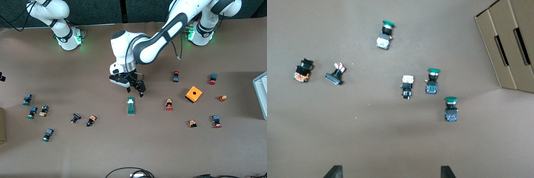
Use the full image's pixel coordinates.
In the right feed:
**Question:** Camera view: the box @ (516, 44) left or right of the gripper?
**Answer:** Right

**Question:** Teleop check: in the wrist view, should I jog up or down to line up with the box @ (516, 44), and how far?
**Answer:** Up by 17.6 cm

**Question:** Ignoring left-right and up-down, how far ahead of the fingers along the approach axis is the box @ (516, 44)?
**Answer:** About 24.9 cm

